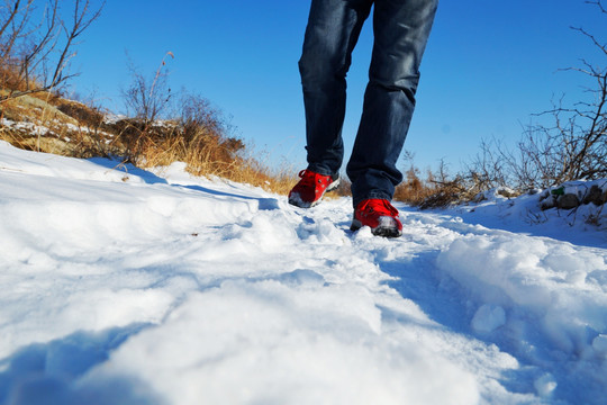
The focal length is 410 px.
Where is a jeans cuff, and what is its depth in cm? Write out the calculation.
Position in the image: (372, 196)
Opposite edges: (352, 200), (391, 196)
Apparent size = √((391 − 352)² + (200 − 196)²) = 39 px
Real size ≈ 12.8 cm
Depth = focal length × real size / apparent size = 410 × 12.8 / 39 = 134.6 cm
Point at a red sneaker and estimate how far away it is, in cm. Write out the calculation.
Position in the image: (311, 188)
Opposite edges: (289, 200), (337, 176)
Apparent size = √((337 − 289)² + (200 − 176)²) = 54 px
Real size ≈ 21.7 cm
Depth = focal length × real size / apparent size = 410 × 21.7 / 54 = 164.8 cm
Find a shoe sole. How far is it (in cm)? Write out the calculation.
Position in the image: (313, 204)
Opposite edges: (292, 205), (338, 185)
Apparent size = √((338 − 292)² + (205 − 185)²) = 50 px
Real size ≈ 19.9 cm
Depth = focal length × real size / apparent size = 410 × 19.9 / 50 = 163.2 cm
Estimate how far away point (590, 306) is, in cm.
61.2
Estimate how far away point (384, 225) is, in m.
1.21
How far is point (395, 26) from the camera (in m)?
1.34
